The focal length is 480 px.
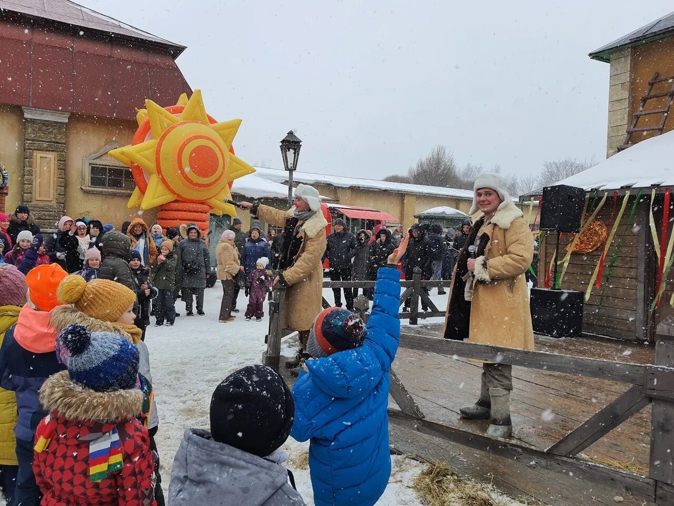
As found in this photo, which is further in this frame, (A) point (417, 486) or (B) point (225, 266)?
(B) point (225, 266)

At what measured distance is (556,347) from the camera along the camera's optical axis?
7.06 m

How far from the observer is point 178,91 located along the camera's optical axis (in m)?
13.5

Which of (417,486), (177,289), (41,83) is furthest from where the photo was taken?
(41,83)

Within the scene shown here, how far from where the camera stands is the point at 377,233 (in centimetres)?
1316

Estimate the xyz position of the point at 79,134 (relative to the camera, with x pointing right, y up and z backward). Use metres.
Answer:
(-6.69, 3.09, -12.51)

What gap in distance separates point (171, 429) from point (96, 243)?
4653 mm

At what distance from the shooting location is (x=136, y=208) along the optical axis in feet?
42.2

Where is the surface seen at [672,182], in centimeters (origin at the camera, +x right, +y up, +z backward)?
(459, 96, -658)

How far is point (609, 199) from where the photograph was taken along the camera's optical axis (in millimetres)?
7777

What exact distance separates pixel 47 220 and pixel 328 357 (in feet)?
40.1

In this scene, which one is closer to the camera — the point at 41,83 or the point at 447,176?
the point at 41,83

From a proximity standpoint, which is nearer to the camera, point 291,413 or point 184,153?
point 291,413

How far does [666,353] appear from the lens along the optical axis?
2.38 m

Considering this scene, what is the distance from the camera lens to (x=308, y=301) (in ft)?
16.4

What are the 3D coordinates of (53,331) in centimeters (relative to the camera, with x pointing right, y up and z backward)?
(-144, -40, -245)

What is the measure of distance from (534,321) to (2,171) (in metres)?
11.5

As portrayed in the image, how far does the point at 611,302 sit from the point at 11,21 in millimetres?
14491

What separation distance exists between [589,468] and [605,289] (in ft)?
20.6

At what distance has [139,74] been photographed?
13000 mm

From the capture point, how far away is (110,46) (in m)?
12.8

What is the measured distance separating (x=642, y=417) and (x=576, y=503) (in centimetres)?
185

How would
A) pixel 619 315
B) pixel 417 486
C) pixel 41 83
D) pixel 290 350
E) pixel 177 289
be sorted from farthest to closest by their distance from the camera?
pixel 41 83 > pixel 177 289 > pixel 619 315 > pixel 290 350 > pixel 417 486
